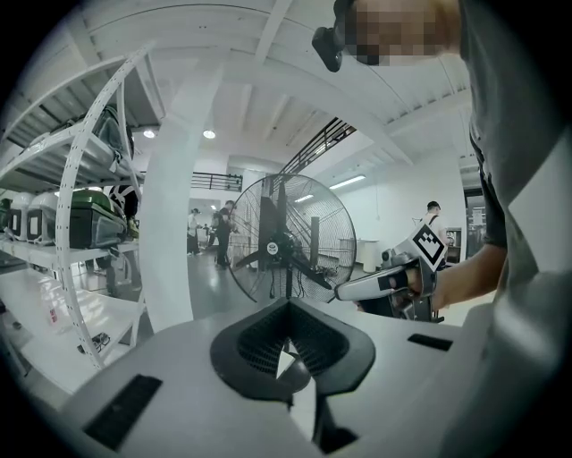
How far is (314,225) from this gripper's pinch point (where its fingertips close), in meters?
0.56

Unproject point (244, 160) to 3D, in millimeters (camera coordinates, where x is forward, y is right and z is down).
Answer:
(4230, -1378, -2283)

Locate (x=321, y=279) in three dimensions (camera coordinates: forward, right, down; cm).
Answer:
(63.1, 18.1, 26.1)

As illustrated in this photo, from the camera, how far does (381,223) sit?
9.801 ft

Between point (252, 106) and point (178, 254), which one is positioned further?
point (252, 106)

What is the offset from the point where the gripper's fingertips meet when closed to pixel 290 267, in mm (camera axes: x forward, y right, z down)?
(644, 27, 176)

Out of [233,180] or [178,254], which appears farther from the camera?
[233,180]

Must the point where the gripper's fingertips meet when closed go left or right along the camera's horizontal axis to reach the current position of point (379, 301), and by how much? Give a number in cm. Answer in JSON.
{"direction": "right", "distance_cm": 14.6}

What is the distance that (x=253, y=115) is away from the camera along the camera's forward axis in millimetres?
3160

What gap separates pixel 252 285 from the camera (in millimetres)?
807

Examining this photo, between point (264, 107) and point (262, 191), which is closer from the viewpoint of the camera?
point (262, 191)

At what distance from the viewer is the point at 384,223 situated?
2906 millimetres

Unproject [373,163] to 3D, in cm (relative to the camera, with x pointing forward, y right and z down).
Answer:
(318.2, 248.8, -180.3)

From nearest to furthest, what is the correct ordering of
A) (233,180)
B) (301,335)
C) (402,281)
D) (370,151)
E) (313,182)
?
1. (301,335)
2. (402,281)
3. (313,182)
4. (370,151)
5. (233,180)

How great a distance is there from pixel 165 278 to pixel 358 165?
4.44 m

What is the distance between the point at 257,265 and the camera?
2.579 feet

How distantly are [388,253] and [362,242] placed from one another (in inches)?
124.95

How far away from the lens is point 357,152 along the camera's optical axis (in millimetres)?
2578

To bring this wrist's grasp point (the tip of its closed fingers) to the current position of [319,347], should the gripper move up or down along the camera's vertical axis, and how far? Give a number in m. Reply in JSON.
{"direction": "down", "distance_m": 0.021}

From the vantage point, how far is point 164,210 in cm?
59.0

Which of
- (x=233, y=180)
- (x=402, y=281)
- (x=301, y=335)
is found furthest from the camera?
(x=233, y=180)

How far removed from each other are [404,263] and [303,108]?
168.00 inches

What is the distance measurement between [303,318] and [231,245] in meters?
0.84

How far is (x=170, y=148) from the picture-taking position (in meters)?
0.59

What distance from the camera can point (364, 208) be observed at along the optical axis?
11.449ft

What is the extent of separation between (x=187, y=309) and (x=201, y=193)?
4.54m

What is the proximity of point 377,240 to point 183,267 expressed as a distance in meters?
3.77
